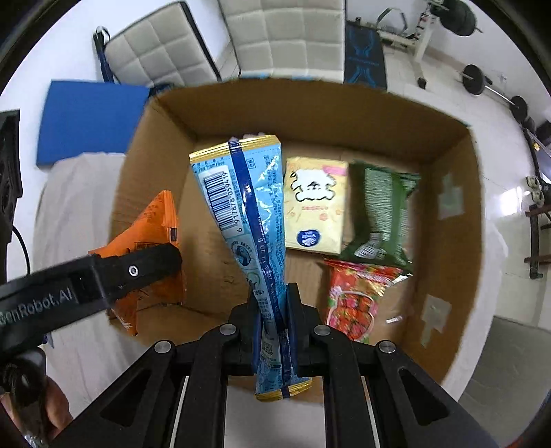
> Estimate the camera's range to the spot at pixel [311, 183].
around 219mm
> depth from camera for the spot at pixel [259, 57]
around 641mm
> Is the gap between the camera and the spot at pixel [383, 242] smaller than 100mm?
no
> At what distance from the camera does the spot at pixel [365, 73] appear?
around 853mm
